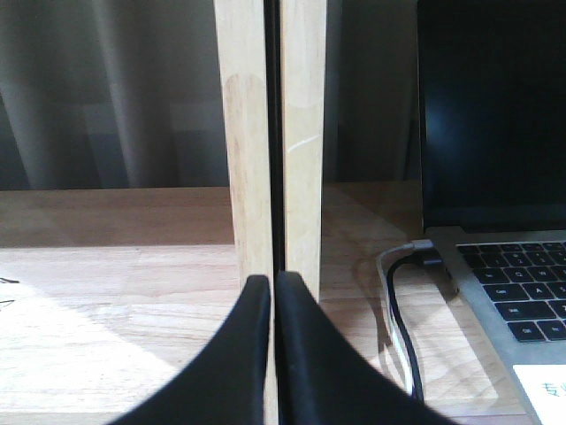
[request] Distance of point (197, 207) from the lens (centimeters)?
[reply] 49.6 cm.
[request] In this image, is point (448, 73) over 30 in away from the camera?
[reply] no
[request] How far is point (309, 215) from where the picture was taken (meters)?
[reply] About 0.206 m.
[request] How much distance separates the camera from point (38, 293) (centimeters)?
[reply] It's about 37.2 cm away.
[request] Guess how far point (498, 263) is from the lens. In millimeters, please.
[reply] Point (498, 263) sits about 362 mm away.
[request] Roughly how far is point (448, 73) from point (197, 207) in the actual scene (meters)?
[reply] I get 0.290 m.
